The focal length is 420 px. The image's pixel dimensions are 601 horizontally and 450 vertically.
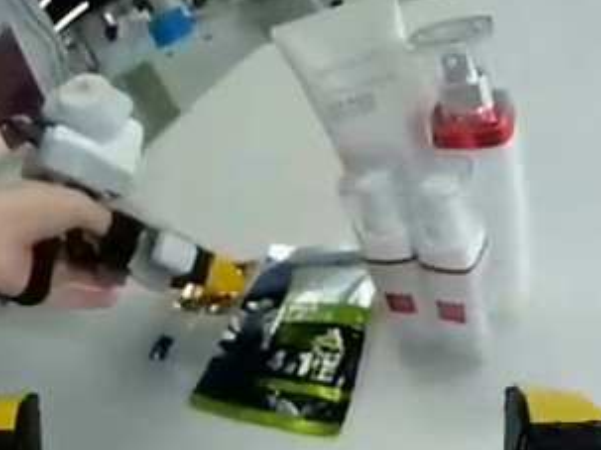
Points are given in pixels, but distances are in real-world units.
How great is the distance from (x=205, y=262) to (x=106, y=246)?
7.3cm

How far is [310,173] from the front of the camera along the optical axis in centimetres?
45.8

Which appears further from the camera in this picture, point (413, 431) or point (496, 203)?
point (413, 431)

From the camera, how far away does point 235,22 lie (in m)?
2.409

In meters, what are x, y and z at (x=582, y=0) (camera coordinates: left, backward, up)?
(-0.530, -0.566, 0.404)

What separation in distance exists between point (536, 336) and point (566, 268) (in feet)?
0.178

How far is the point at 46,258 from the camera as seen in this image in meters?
0.223

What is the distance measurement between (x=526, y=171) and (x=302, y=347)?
0.230 m

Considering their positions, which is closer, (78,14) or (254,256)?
(254,256)

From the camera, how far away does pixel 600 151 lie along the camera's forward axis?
28.9cm

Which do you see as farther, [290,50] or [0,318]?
[0,318]

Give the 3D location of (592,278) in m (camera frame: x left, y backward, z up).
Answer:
(-0.182, -0.215, -0.034)

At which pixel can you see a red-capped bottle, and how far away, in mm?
(475, 131), 165 mm

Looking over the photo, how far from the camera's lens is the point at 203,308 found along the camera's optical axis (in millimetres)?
350

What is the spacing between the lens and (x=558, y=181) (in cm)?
28.9

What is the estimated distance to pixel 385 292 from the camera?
0.207 m

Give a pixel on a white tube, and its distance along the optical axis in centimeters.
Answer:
(352, 84), 18.6 centimeters

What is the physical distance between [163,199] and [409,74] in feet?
1.536

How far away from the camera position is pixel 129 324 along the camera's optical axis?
14.70 inches
